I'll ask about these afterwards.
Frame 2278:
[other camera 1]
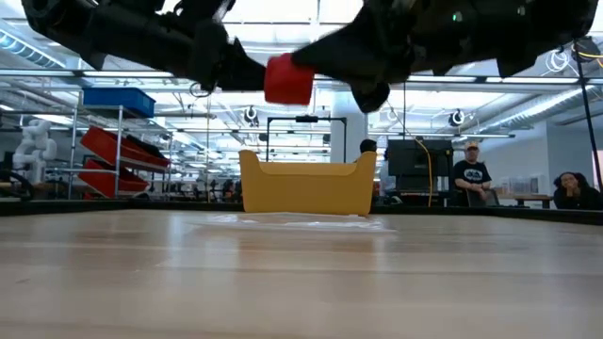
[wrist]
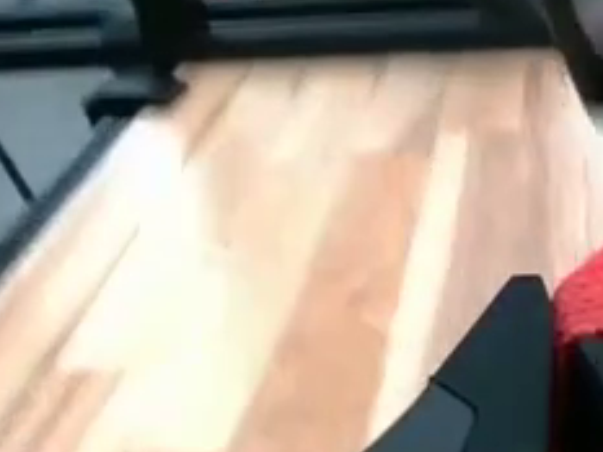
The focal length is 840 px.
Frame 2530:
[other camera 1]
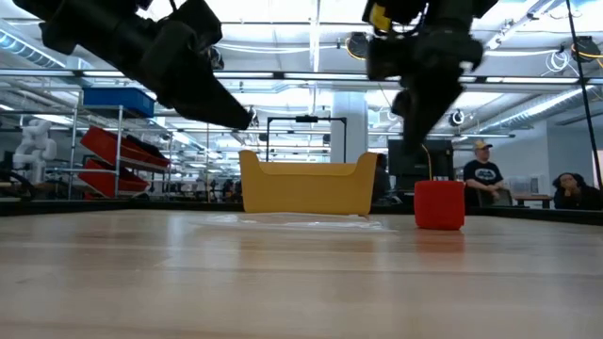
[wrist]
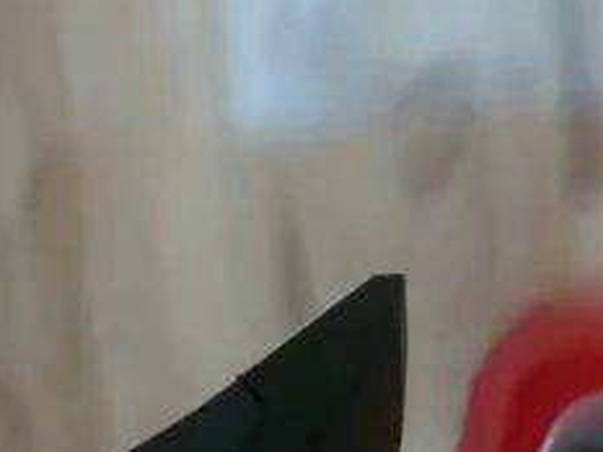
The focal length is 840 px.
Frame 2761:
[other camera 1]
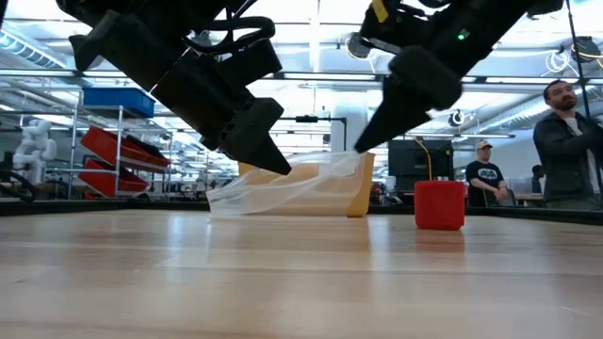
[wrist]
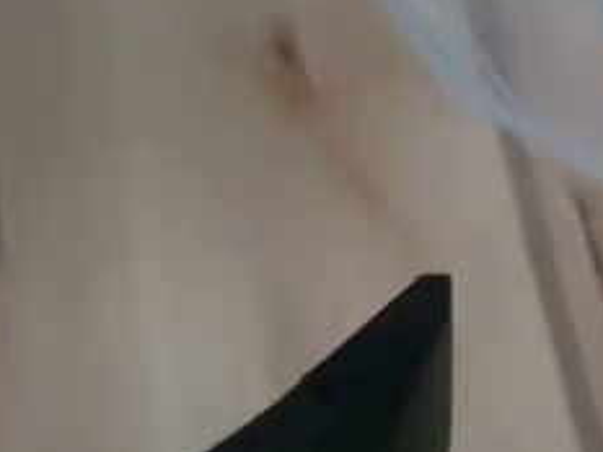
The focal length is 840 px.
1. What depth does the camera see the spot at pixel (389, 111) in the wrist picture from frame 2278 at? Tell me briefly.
Maybe 46.0 cm.
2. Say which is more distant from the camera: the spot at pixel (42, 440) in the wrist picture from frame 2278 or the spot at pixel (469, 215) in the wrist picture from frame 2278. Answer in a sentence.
The spot at pixel (469, 215) in the wrist picture from frame 2278 is further.
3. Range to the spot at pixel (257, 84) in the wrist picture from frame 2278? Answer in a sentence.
The depth is 51.7 cm.
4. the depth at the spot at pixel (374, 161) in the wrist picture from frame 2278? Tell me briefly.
42.1 cm or so.
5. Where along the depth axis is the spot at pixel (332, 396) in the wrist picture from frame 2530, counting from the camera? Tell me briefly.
Roughly 7.4 cm.
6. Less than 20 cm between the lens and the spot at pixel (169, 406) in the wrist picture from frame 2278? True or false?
false
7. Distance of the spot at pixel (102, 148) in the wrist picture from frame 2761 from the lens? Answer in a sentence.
The camera is 19.8 cm from the spot at pixel (102, 148) in the wrist picture from frame 2761.
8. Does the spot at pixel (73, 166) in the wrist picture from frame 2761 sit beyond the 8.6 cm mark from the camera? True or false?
true
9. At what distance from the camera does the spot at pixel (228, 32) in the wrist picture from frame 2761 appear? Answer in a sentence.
It's 21.0 cm away.
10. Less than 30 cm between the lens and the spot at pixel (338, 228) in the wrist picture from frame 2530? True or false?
true
